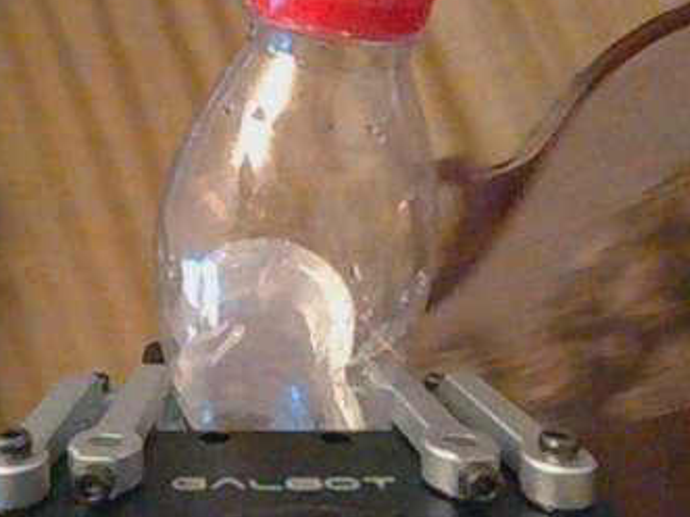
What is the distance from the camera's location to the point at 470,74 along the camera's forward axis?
1.983m

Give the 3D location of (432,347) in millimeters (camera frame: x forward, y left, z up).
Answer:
(1517, -150, -154)

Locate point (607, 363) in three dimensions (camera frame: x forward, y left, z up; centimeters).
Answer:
(133.6, -39.2, -15.5)

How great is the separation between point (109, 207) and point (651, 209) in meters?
1.462

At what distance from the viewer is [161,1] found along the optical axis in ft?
7.002

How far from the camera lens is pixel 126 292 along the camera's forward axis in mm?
2308

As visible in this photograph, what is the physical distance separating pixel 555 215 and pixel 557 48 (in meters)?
0.624

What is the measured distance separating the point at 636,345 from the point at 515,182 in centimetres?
40.2

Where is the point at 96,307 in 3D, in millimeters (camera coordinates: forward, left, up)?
(2316, 718, -145)

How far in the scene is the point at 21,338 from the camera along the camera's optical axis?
7.767 feet

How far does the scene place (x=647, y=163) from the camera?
56.85 inches

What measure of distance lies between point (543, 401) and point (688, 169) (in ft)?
1.374

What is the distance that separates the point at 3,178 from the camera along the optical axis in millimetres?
2305

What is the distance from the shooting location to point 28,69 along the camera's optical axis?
224.4cm

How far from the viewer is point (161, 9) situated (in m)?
2.138

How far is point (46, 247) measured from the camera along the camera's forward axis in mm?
2315

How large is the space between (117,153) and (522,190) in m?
1.168

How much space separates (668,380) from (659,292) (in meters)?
0.130
